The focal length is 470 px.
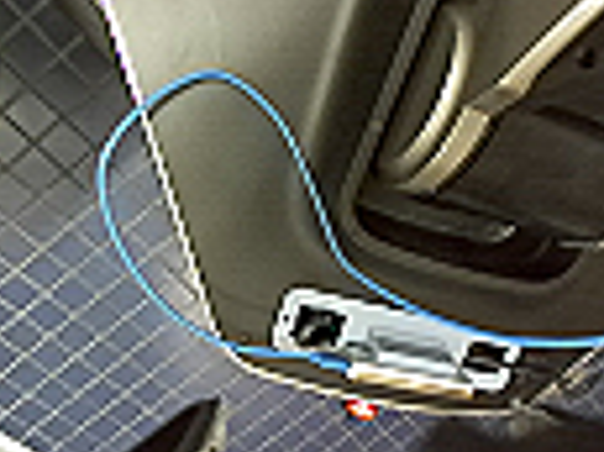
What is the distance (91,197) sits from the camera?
627mm

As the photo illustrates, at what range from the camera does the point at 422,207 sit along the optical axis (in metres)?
0.407

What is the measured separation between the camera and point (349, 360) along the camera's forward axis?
353 millimetres

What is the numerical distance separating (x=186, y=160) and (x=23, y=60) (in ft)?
1.284

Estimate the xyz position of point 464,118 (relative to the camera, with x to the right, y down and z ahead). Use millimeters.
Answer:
(86, -57, 253)

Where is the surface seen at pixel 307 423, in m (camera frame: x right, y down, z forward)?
(0.009, 0.354, 0.831)

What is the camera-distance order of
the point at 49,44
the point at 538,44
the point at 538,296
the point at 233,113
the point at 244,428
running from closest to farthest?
the point at 538,44, the point at 233,113, the point at 538,296, the point at 49,44, the point at 244,428

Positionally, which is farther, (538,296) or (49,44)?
(49,44)

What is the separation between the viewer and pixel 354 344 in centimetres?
37.3

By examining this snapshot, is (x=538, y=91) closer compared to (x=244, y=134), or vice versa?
(x=538, y=91)

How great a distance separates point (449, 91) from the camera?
0.258 meters

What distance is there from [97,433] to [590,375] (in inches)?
36.70

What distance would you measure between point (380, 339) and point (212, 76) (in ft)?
0.761

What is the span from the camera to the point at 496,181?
28.1 centimetres

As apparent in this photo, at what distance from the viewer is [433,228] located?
1.347ft

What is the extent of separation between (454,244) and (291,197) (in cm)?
15.4

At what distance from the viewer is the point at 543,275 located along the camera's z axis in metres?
0.383
